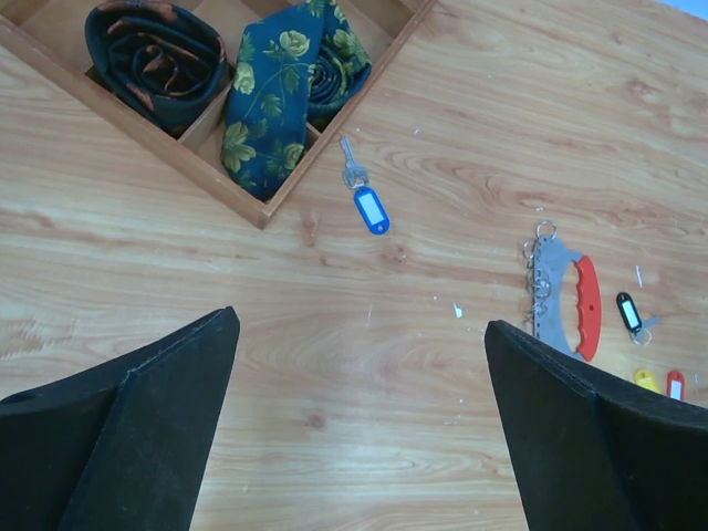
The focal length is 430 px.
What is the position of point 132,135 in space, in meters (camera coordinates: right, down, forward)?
(-0.192, -0.113, 0.360)

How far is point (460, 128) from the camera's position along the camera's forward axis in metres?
0.471

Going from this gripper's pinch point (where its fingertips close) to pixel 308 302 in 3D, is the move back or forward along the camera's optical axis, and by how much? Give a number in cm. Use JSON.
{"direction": "forward", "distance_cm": 24.0}

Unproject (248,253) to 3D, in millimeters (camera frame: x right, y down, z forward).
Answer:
(-99, -14, 380)

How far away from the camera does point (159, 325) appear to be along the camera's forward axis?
350 mm

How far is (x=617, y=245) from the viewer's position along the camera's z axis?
512 millimetres

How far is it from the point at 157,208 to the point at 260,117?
4.56 inches

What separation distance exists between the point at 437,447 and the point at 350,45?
37.5 cm

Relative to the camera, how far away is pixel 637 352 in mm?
495

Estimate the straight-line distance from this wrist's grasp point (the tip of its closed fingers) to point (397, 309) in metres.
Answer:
0.268

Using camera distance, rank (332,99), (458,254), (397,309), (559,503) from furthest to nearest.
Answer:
(458,254)
(397,309)
(332,99)
(559,503)

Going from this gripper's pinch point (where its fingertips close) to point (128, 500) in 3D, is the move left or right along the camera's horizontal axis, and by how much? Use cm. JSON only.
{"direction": "left", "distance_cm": 4.5}

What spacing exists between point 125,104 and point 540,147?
426mm

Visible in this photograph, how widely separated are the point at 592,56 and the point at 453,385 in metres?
0.459

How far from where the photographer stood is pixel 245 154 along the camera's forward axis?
0.370 meters

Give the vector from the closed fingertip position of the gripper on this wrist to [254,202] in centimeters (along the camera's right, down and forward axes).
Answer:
(-8.3, -7.1, 19.3)

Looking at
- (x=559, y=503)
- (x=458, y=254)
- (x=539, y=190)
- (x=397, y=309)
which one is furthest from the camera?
(x=539, y=190)

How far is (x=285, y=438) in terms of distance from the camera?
36.5 centimetres

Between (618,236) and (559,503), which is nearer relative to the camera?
(559,503)

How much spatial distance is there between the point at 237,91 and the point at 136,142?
0.327 ft

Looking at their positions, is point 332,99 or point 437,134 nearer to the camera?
point 332,99

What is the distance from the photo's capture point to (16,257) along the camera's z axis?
32.7 centimetres

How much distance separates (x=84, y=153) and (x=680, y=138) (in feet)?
2.308

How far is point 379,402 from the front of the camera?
0.395m

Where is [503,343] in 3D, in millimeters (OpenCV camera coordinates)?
(43, 22, 129)

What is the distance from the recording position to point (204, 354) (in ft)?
0.397
